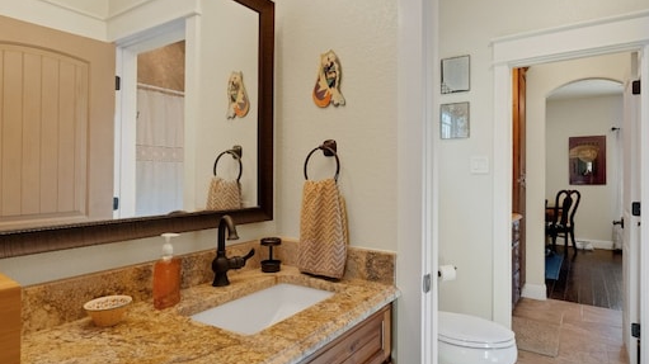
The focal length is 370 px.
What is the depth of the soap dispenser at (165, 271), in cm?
105.7
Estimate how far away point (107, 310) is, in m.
0.923
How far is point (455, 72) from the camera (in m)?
2.803
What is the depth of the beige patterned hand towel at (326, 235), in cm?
138.5
